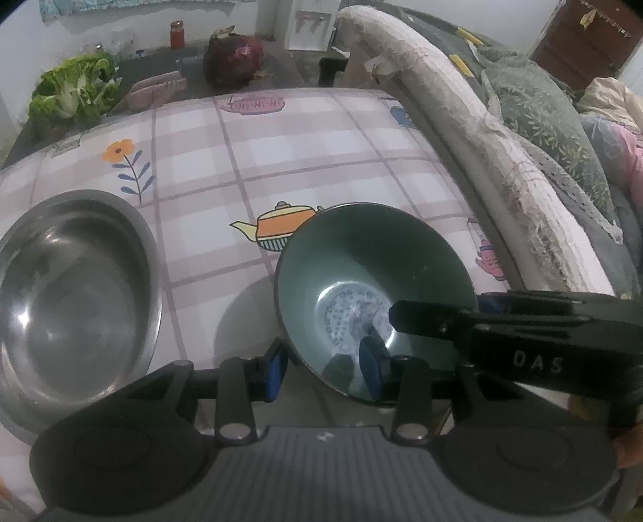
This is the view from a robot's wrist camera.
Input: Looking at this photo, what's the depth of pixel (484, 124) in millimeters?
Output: It's roughly 290 mm from the lens.
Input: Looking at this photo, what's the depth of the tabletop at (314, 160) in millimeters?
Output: It's roughly 270 mm from the lens.
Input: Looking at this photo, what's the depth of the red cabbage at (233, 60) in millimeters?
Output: It's roughly 333 mm from the lens.
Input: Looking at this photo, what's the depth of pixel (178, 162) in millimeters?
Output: It's roughly 238 mm from the lens.
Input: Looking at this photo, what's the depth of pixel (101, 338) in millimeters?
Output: It's roughly 158 mm from the lens.
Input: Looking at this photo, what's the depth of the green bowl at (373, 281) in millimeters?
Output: It's roughly 192 mm from the lens.
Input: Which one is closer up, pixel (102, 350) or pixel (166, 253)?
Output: Pixel (102, 350) sits closer.
